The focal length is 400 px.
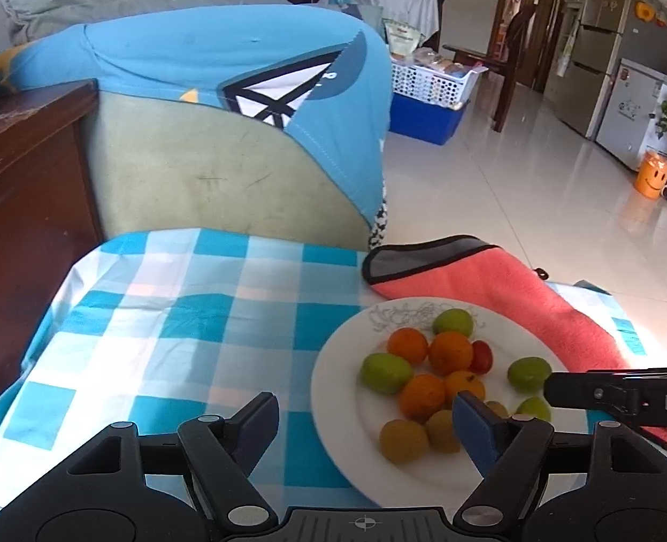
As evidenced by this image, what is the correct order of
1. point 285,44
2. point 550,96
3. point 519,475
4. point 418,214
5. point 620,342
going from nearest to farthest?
point 519,475, point 285,44, point 620,342, point 418,214, point 550,96

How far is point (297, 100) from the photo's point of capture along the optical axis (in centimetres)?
33.5

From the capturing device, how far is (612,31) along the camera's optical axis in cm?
197.9

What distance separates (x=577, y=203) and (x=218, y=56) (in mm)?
1607

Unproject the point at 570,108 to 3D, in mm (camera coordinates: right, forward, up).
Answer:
(1923, 2699, 1403)

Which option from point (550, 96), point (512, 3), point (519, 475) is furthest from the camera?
point (512, 3)

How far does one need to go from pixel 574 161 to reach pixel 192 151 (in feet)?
7.32

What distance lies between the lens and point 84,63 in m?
0.31

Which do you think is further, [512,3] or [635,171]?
[512,3]

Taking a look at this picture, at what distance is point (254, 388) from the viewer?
10.68 inches

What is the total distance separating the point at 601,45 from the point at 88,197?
329.6 cm

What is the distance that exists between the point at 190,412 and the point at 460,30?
4727 mm

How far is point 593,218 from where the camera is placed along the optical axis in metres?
1.37

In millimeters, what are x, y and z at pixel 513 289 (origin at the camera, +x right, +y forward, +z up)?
(167, 346, -15)

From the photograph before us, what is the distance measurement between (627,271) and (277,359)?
130.6 centimetres

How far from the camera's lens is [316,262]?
399mm

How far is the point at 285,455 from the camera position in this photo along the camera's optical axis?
0.759ft

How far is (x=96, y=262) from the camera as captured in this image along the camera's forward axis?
368mm

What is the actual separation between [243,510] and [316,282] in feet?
1.05

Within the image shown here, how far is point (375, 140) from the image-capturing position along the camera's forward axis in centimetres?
36.6

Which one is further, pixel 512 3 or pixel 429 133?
pixel 512 3

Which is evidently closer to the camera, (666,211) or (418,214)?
(418,214)

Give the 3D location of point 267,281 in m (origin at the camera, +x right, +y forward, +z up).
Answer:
(-0.062, 0.371, -0.010)
